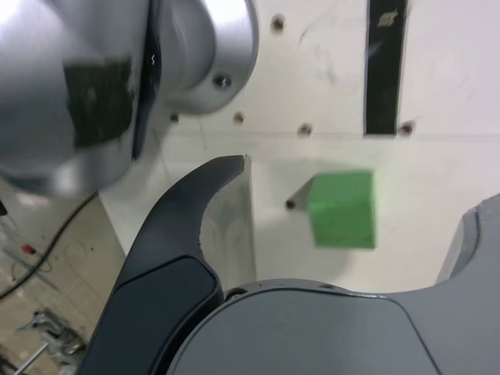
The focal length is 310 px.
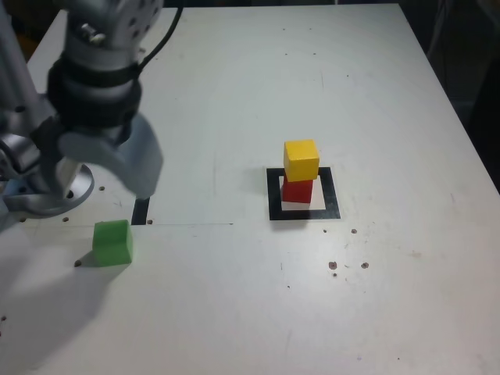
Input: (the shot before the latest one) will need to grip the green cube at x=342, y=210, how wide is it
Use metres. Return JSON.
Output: {"value_m": 0.041}
